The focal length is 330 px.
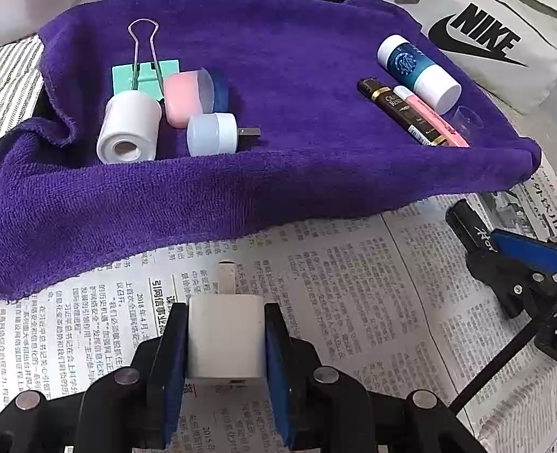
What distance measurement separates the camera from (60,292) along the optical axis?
0.373 feet

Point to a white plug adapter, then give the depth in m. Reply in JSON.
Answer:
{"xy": [225, 337], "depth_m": 0.100}

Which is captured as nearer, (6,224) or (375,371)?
(6,224)

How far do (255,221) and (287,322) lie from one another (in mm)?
46

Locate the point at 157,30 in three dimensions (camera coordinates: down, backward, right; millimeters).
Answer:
(-160, -221, -92)

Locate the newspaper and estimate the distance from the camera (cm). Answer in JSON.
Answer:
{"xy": [68, 340], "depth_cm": 10.5}

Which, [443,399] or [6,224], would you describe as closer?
[6,224]

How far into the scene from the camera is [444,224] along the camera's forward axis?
0.19 meters

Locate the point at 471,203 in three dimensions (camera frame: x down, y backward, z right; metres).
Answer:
(-0.016, -0.204, 0.137)

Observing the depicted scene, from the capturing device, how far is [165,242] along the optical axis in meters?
0.14

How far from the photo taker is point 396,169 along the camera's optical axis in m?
0.15

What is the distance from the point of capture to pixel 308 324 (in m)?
0.13

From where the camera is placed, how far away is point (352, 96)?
0.23 m

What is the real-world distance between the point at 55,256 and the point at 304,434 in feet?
0.37

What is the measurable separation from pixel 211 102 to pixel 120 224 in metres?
0.08

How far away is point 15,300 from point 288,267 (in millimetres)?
123

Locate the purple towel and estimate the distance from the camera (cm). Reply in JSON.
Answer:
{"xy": [283, 179], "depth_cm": 13.5}

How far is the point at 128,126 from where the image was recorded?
0.13 meters

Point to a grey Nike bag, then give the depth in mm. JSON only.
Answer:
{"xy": [460, 1], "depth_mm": 265}

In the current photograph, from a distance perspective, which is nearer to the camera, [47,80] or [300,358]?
[300,358]

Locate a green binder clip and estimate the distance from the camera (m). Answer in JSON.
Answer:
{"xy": [144, 71], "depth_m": 0.168}

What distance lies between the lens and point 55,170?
112mm

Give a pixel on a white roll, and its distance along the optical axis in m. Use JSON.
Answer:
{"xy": [129, 129], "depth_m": 0.130}
